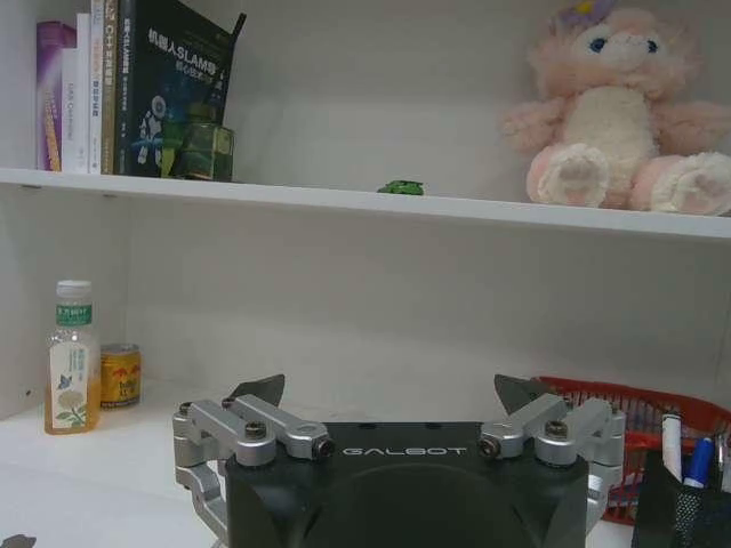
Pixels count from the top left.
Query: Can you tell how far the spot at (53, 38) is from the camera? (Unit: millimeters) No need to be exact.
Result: 603
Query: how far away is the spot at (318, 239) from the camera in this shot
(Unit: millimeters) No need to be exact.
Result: 731
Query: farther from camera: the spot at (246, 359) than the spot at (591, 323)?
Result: Yes
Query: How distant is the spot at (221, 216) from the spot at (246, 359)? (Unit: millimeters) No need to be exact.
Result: 249
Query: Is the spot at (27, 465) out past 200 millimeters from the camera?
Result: Yes
